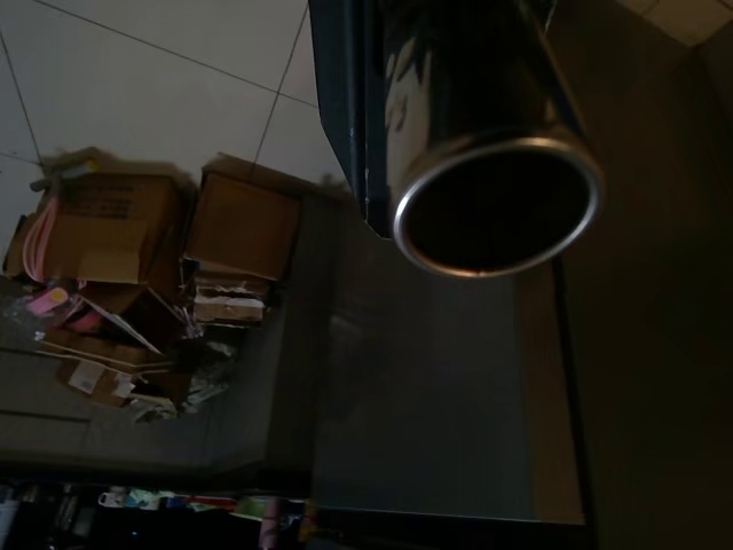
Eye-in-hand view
**Question:** In this picture, how far from the camera is the spot at (134, 311)? Measure in inches. Answer in JSON.
**Answer:** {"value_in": 44.1}

**Question:** In this picture, how far from the camera is the spot at (91, 322)? Measure in inches. Answer in JSON.
**Answer:** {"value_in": 48.2}

**Question:** In this picture, how far from the camera is the spot at (115, 34)? Measure in inches. Answer in JSON.
**Answer:** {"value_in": 34.2}

**Question:** In this picture, how far from the camera is the spot at (68, 159)? Measure in inches. Answer in JSON.
**Answer:** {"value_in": 46.1}

**Question:** In this picture, how far from the camera is the spot at (42, 39)? Measure in inches. Answer in JSON.
**Answer:** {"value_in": 34.8}

**Question:** In this picture, how far from the camera is the spot at (611, 516)? Measure in inches. Answer in JSON.
**Answer:** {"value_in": 13.0}

**Question:** Can you tell how far the spot at (282, 122) is from the camera? Measure in inches. Answer in JSON.
**Answer:** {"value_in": 40.8}

**Question:** How far is the spot at (611, 516) away from the spot at (282, 122)? Measure in inches. Answer in JSON.
**Answer:** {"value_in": 37.9}

